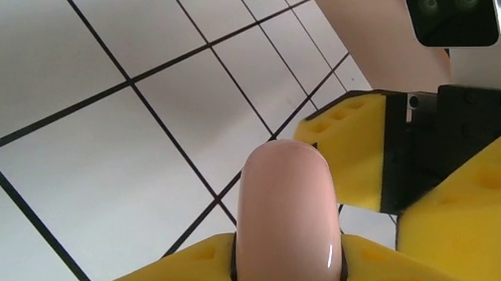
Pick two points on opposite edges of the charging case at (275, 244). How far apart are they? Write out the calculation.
Real size ≈ 2.0 cm
Endpoints: (236, 244), (341, 244)
Size in pixels = 341 - 236 = 105 px
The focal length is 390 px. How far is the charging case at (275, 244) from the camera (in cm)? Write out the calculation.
Depth = focal length × real size / size in pixels = 390 × 2.0 / 105 = 7.4 cm
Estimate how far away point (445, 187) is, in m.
0.112
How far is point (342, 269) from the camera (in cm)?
7.9
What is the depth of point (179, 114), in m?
0.283
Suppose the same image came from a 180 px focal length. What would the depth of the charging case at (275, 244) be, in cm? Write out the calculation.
Depth = focal length × real size / size in pixels = 180 × 2.0 / 105 = 3.4 cm
